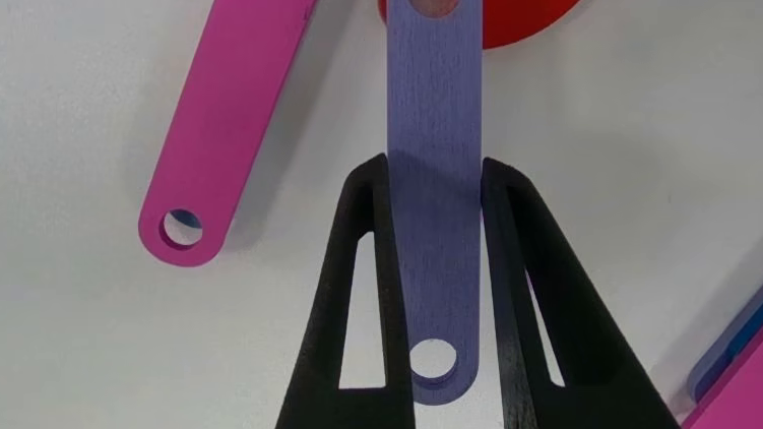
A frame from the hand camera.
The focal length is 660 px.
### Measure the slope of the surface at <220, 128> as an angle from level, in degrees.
2

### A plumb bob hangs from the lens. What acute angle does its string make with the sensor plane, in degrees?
75

